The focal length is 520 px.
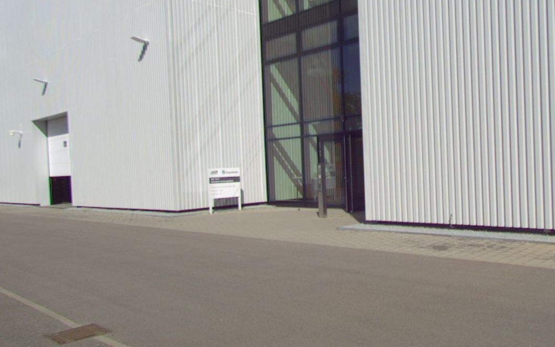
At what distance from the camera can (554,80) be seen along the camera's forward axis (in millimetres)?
8299

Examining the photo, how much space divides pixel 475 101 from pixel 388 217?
310cm

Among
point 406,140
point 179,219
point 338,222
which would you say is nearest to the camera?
point 406,140

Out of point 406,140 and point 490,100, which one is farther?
point 406,140

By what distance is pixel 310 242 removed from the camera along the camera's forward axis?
34.6 feet

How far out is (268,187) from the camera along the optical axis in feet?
67.5

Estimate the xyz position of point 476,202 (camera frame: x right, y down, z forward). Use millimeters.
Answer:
(3768, 541, 9505)

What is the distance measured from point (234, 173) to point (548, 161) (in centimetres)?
1202

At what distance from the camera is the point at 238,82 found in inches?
786

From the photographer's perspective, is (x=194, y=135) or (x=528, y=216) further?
(x=194, y=135)

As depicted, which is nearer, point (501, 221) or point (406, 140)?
point (501, 221)

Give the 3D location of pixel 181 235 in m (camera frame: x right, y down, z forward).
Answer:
(-2.32, 1.48, 13.42)

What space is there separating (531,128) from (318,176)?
9964 mm

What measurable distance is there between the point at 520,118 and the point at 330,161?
11347 mm

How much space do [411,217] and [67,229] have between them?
11.2 m

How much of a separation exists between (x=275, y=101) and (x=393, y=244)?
40.8ft

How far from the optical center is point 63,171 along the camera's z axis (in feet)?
91.6

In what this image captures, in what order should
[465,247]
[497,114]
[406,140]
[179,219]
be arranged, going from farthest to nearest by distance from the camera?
[179,219]
[406,140]
[497,114]
[465,247]

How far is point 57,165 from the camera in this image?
28728mm

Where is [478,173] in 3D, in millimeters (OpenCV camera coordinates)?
(3798, -6, 9449)

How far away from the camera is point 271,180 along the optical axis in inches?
818

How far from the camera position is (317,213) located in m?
17.0

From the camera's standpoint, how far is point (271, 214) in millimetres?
17742
